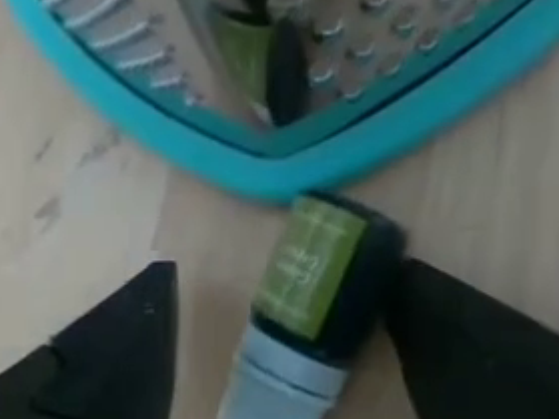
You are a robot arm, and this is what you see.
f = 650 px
distance the surface at [373, 221] to the surface at [209, 291] = 2.8 centimeters
distance from camera to the surface at [27, 147] = 10.9 centimeters
depth of the surface at [373, 221] = 9.1 centimeters
